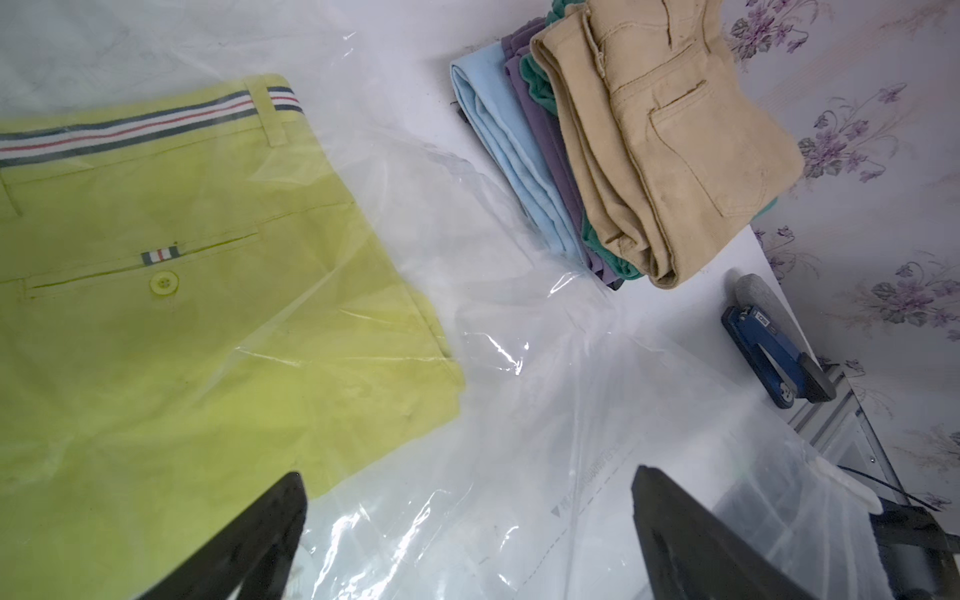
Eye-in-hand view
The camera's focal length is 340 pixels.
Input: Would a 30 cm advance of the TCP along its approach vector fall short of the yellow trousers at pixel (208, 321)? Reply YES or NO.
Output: NO
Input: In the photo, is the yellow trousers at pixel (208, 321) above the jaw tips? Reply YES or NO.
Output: YES.
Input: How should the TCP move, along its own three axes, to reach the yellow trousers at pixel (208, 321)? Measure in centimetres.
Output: Move the gripper 17.7 cm to the left, 2.7 cm down and 13.0 cm forward.
